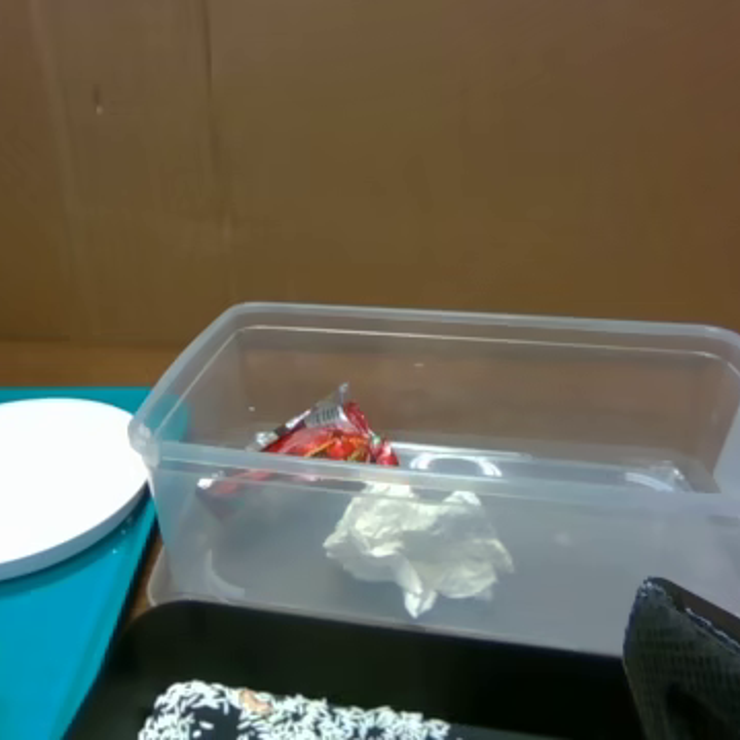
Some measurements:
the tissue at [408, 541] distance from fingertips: 8.4 in
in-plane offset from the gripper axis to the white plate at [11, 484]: 7.6 in left, then 7.0 in down
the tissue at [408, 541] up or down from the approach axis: down
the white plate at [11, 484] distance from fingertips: 15.4 in
